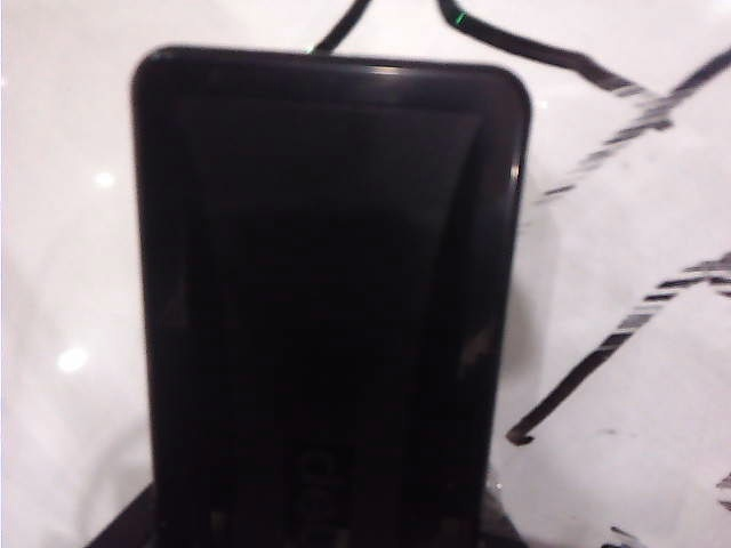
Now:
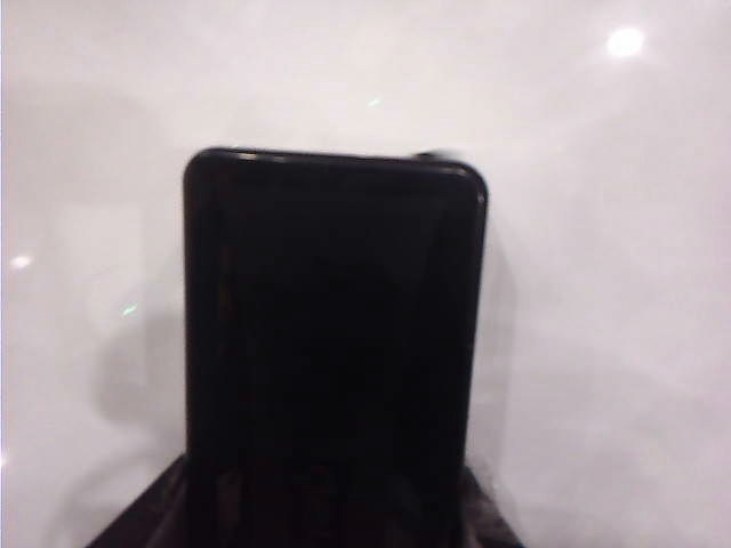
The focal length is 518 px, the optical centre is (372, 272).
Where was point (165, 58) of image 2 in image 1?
out of view
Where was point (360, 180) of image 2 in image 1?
moved
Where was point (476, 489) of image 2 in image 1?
on the gripper
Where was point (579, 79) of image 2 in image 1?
out of view
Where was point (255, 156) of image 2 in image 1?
moved
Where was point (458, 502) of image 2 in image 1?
on the gripper
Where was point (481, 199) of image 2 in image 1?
on the gripper
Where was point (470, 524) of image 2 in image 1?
on the gripper
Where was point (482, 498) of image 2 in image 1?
on the gripper
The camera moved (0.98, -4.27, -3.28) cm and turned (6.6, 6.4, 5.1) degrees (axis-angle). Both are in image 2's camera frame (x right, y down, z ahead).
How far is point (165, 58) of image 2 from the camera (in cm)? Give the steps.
Same point in image 1: out of view, so can't triangulate
Depth by eye ≈ 12.6 cm
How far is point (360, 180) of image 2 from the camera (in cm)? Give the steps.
Same point in image 1: it moved, so can't triangulate
Depth by eye ≈ 8.5 cm
